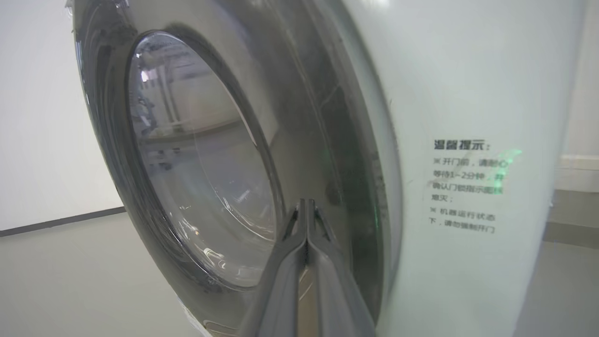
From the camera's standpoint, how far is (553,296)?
48.0cm

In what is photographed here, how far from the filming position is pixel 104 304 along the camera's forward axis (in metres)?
0.67

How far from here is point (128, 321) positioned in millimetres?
608

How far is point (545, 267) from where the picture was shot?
542mm

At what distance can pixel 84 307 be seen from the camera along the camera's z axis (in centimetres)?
66.4

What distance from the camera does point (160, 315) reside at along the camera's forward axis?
60.5cm

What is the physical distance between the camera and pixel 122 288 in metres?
0.71

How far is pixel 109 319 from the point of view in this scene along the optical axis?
0.62 meters

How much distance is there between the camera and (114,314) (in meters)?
0.63
